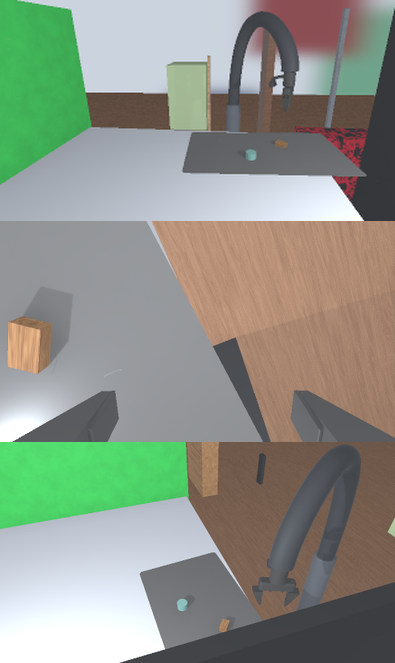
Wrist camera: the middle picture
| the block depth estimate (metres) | 0.21 |
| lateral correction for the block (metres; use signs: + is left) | 0.14 |
